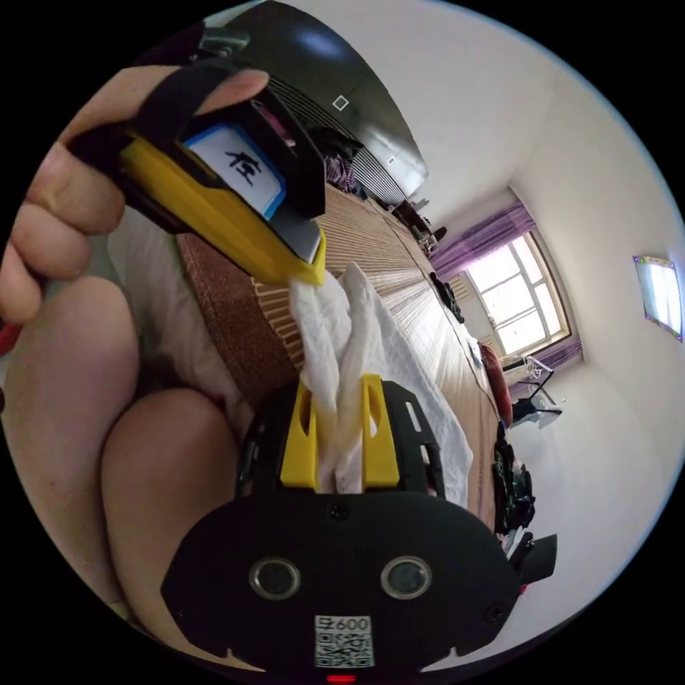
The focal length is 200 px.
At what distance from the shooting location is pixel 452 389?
2.759 feet

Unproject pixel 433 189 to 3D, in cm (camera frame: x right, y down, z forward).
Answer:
(173.9, -293.8, 270.1)

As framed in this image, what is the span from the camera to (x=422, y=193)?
2729 mm

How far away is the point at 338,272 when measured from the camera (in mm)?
500

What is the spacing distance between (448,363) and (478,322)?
6152mm

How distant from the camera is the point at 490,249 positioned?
437.1 centimetres

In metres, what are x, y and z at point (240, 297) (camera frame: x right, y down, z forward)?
(-0.142, -0.080, 0.267)

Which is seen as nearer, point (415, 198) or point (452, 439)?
point (452, 439)

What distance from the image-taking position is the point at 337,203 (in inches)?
30.57

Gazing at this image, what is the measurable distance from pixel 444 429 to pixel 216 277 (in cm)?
67.0

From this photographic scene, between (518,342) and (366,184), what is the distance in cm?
680.4

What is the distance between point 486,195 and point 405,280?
5.96m

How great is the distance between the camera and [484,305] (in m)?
5.29

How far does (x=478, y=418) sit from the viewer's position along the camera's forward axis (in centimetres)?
105.8

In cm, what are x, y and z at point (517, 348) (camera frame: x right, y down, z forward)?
(607.9, -10.9, 518.9)

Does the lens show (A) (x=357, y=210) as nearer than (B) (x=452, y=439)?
No

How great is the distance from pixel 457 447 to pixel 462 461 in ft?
0.21

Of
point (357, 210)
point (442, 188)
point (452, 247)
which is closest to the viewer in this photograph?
point (357, 210)

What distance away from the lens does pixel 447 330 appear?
4.053 feet

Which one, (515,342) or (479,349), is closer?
(479,349)

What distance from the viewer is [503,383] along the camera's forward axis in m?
1.92

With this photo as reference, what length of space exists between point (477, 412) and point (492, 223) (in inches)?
241.44

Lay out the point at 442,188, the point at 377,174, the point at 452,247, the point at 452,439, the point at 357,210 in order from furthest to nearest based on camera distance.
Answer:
the point at 452,247, the point at 442,188, the point at 377,174, the point at 357,210, the point at 452,439
